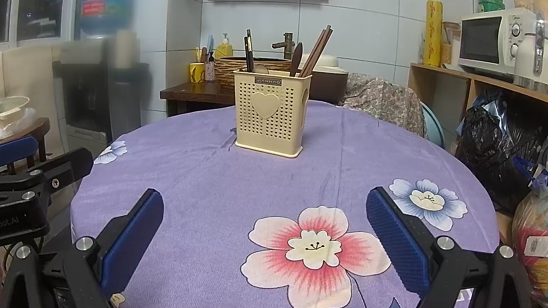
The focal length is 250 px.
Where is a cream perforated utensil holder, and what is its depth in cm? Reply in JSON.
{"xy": [270, 103], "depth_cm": 46.4}
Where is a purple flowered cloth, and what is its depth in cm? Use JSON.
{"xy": [265, 280], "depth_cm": 20.7}
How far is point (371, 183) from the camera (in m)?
0.386
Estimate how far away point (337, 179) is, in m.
0.399
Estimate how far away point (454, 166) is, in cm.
42.3
